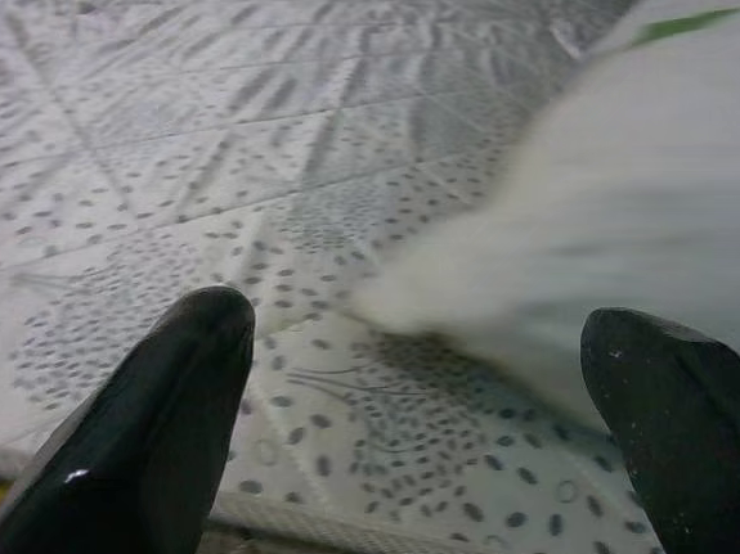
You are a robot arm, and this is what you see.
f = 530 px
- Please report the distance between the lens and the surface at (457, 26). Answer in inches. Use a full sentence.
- The depth of the surface at (457, 26) is 27.3 inches.
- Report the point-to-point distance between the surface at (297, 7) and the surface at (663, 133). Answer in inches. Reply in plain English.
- Straight-line distance, the surface at (297, 7) to the surface at (663, 133): 22.5 inches.
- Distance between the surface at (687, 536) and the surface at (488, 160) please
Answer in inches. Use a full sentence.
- The straight-line distance between the surface at (687, 536) and the surface at (488, 160) is 15.0 inches.
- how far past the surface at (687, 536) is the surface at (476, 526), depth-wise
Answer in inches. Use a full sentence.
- The depth gap between the surface at (687, 536) and the farther surface at (476, 526) is 5.1 inches.
